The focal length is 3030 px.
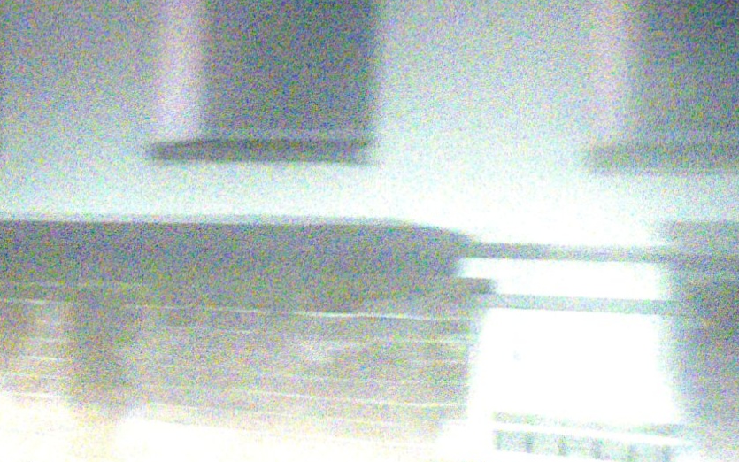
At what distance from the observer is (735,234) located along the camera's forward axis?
9804 mm

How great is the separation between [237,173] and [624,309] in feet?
6.67

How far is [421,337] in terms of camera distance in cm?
909

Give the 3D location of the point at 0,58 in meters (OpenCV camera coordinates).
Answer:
(-1.60, -0.74, 13.12)

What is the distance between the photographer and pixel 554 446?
1035 cm

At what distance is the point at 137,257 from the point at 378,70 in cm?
134

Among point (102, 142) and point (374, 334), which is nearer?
point (374, 334)

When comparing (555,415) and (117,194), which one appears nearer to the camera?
(555,415)

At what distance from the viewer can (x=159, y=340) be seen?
392 inches

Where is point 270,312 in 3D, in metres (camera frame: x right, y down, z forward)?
(-0.31, 0.26, 9.59)

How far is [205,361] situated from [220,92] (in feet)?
7.69

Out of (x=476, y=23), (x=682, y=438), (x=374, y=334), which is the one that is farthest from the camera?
(x=476, y=23)

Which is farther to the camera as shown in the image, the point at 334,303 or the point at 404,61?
the point at 404,61

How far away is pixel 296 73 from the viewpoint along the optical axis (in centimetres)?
1175

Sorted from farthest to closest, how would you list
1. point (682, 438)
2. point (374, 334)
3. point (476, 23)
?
point (476, 23) → point (682, 438) → point (374, 334)

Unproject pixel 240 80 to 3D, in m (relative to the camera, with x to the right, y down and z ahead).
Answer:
(-0.51, -0.59, 12.00)

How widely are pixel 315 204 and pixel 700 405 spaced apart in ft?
6.68

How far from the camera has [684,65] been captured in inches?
404

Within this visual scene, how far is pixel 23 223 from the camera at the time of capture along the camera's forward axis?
12.6m

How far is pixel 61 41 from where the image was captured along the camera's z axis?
12.5 meters

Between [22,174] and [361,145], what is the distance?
1978 mm

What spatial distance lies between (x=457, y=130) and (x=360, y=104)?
0.84m

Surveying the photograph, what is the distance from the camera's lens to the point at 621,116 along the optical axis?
10.2 meters
